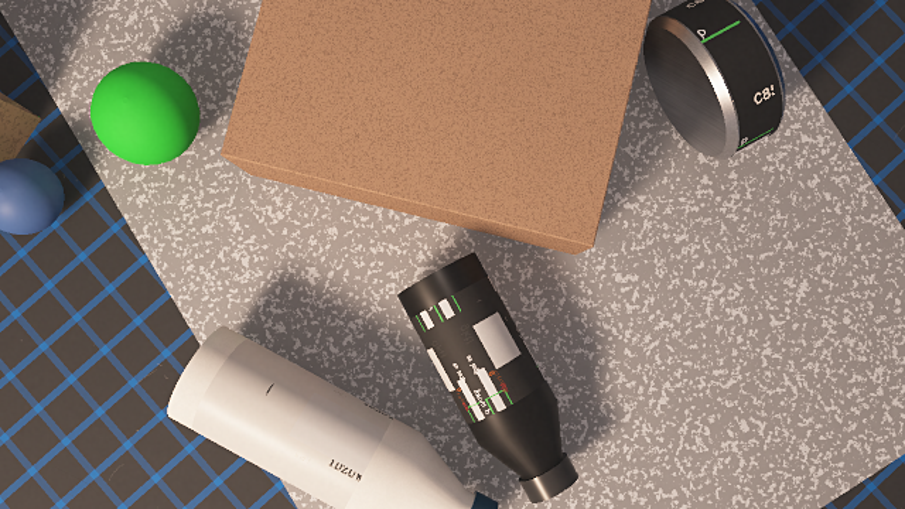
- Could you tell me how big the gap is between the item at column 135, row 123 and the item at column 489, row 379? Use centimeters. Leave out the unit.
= 14.4
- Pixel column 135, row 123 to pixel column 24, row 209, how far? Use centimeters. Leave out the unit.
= 8.0
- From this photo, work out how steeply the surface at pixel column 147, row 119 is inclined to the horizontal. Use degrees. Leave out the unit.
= 30
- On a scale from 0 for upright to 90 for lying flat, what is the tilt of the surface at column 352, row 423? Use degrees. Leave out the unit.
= 47
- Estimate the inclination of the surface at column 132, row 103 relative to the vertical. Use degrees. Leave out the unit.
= 82
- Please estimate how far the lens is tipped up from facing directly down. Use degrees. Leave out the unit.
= 4
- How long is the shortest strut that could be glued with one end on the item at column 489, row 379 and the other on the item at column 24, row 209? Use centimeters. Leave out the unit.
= 19.7
